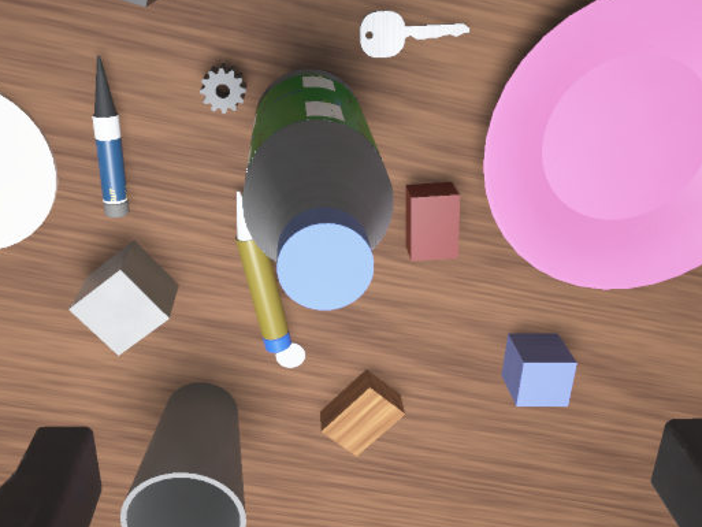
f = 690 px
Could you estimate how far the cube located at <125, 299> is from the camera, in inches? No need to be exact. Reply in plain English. In camera coordinates, the cube located at <125, 299> has a depth of 14 in.
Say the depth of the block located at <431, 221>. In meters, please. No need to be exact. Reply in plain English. The camera sees the block located at <431, 221> at a depth of 0.38 m.
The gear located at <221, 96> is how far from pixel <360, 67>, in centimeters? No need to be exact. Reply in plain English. The distance of pixel <360, 67> from the gear located at <221, 96> is about 7 cm.
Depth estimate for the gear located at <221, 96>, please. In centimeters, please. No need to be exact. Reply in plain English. The gear located at <221, 96> lies at roughly 35 cm from the camera.
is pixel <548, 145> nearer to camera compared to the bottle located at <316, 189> No
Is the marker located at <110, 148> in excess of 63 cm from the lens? No
